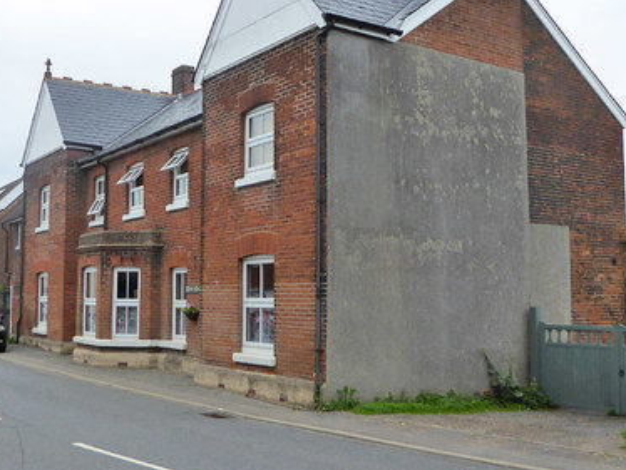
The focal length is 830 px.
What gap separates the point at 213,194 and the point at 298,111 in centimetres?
351

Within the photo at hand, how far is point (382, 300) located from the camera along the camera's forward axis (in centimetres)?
1511

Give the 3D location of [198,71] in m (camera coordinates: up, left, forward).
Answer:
(3.75, 2.61, 18.70)

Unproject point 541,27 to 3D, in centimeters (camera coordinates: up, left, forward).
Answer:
(464, -508, 1889)

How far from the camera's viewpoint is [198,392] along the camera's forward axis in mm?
16832

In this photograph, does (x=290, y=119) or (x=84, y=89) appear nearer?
(x=290, y=119)

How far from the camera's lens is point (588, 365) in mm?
15884

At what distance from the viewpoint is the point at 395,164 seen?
15552 mm

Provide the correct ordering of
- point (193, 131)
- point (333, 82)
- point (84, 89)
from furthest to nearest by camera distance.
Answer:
point (84, 89) → point (193, 131) → point (333, 82)

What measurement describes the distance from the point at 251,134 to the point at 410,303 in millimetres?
4680

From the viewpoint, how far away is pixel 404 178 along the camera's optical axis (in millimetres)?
15641

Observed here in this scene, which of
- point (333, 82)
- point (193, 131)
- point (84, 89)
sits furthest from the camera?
point (84, 89)

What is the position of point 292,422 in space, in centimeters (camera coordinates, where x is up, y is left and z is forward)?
(-287, 34, 1310)

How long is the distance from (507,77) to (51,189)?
1646cm

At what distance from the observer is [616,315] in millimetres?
19319

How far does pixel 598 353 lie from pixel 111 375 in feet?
36.0

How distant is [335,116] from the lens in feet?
48.4

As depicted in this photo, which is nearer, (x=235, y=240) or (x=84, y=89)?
(x=235, y=240)

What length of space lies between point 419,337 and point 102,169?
1385 cm

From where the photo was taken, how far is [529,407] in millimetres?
16316

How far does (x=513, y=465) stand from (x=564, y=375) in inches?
261

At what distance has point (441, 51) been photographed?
1636cm
